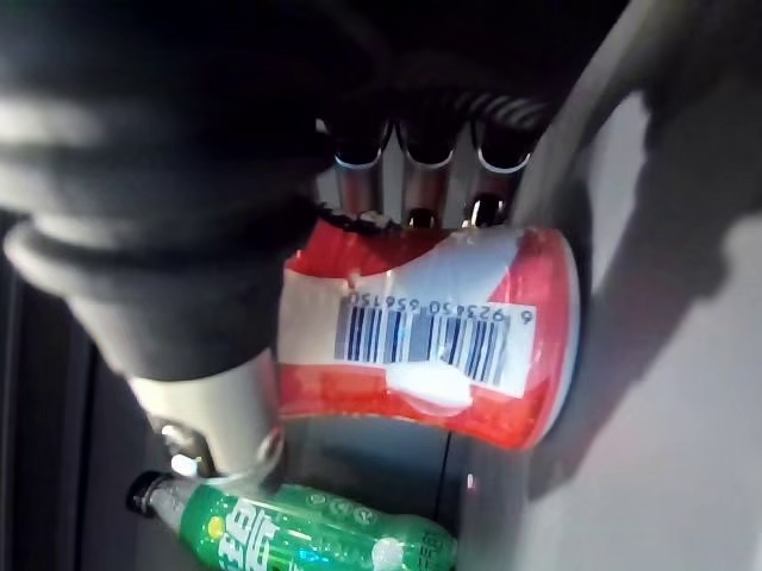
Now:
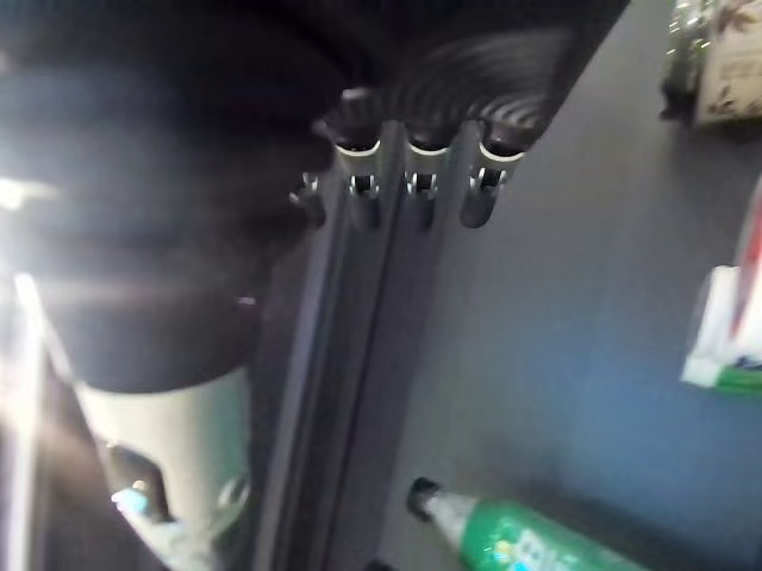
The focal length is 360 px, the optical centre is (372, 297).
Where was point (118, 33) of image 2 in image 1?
on the gripper
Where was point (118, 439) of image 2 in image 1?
on the gripper
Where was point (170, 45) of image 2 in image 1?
on the gripper
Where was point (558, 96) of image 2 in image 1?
on the gripper
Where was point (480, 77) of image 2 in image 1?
on the gripper
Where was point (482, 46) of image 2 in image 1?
on the gripper
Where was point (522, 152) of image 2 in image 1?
on the gripper
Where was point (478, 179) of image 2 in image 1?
on the gripper
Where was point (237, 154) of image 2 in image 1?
on the gripper
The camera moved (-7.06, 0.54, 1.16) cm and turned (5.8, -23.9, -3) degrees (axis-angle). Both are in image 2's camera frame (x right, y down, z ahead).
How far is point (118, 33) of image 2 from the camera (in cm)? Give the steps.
Same point in image 1: it moves with the camera, so can't triangulate
Estimated depth ≈ 4.1 cm
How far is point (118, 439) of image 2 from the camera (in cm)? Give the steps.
Same point in image 1: it moves with the camera, so can't triangulate
Estimated depth ≈ 6.8 cm
